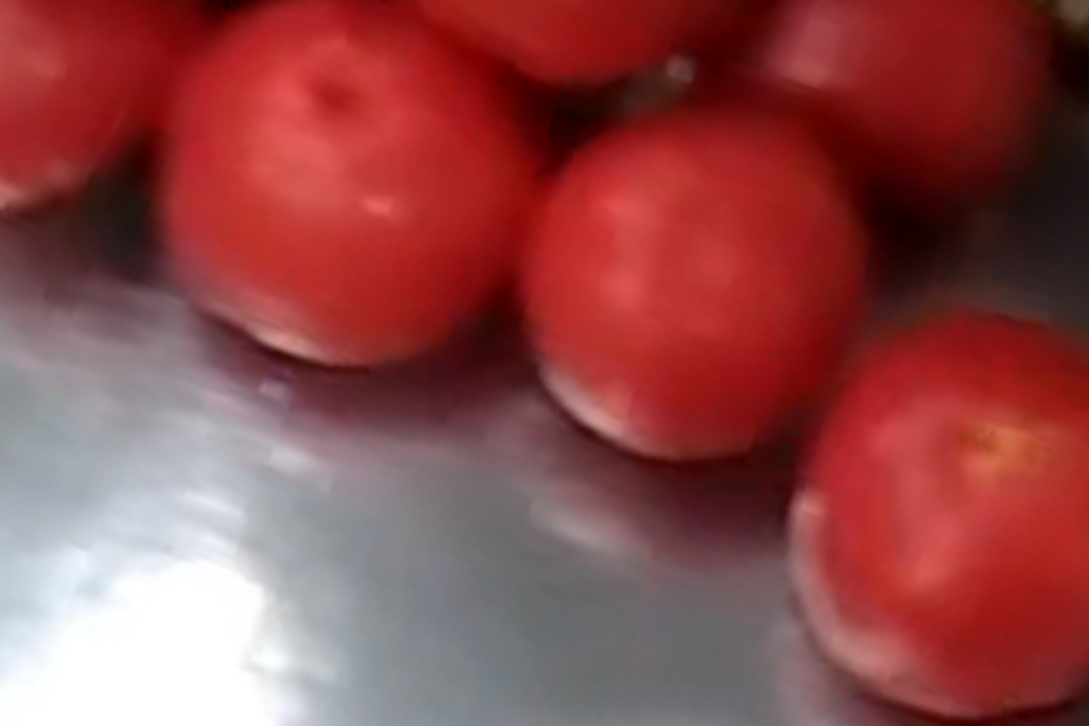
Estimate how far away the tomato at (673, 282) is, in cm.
57.3
